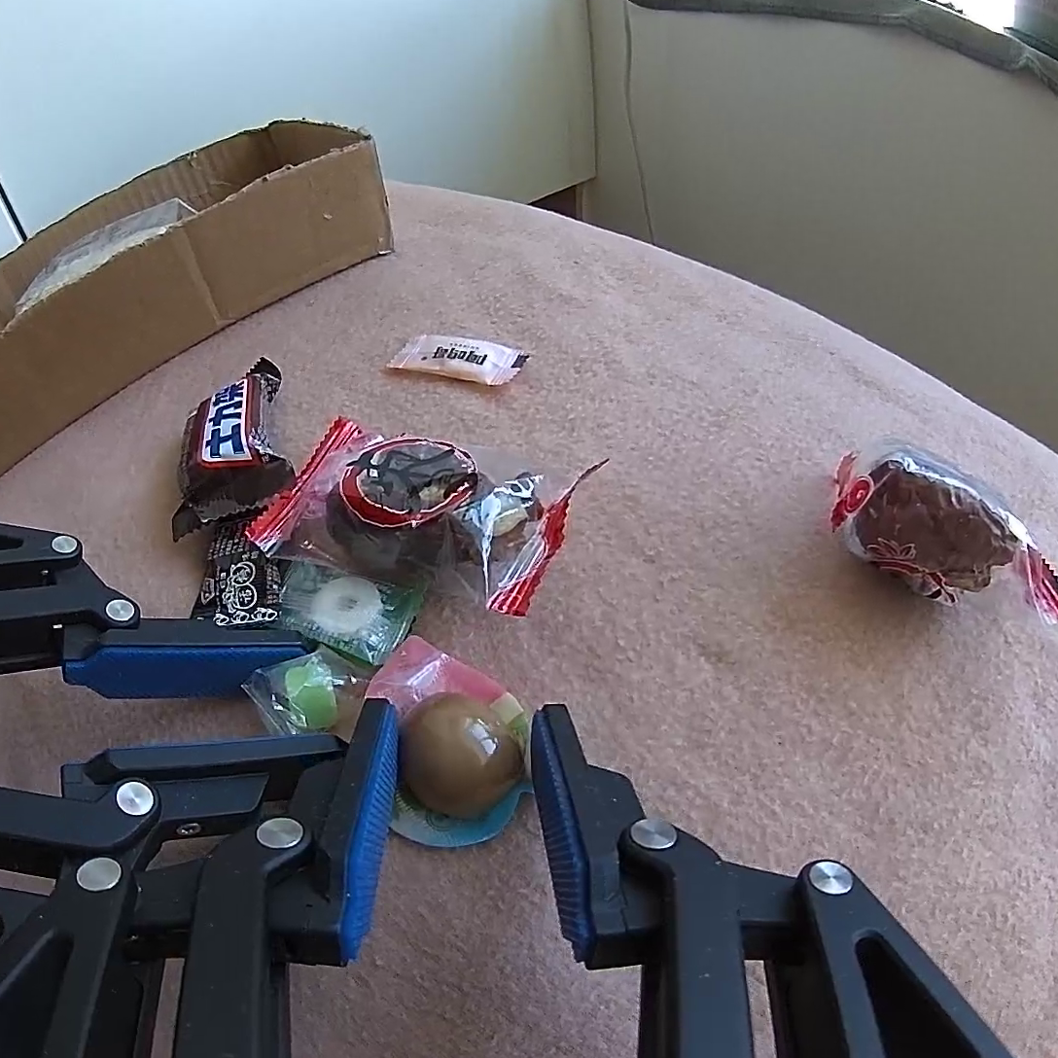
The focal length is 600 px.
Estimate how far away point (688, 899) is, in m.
0.063
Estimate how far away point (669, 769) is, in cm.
12.1
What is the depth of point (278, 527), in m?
0.153
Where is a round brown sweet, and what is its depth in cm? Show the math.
Location: (462, 759)
Opposite edges: (415, 708), (495, 803)
Apparent size = sqrt((495 - 415)^2 + (803 - 708)^2) = 124 px
Actual size: about 2.6 cm
Distance = focal length * actual size / apparent size = 600 * 2.6 / 124 = 12.6 cm
